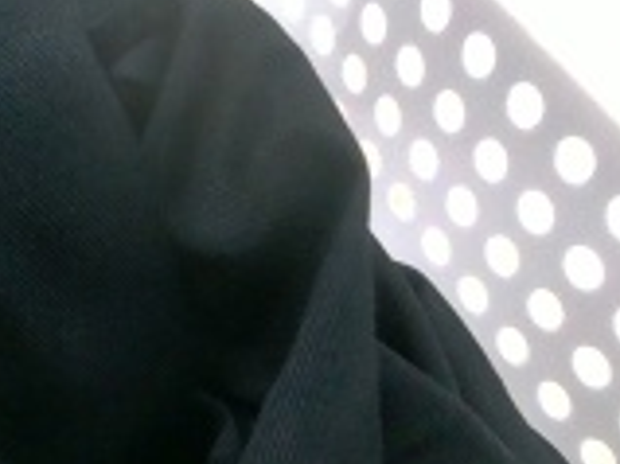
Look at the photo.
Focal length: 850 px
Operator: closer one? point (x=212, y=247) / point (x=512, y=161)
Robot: point (x=212, y=247)
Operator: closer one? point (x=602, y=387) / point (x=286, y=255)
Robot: point (x=286, y=255)
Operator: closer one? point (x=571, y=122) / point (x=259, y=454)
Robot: point (x=259, y=454)
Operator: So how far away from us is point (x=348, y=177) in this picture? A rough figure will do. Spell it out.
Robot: twelve centimetres
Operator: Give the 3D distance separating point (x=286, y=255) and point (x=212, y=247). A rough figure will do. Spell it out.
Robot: one centimetre
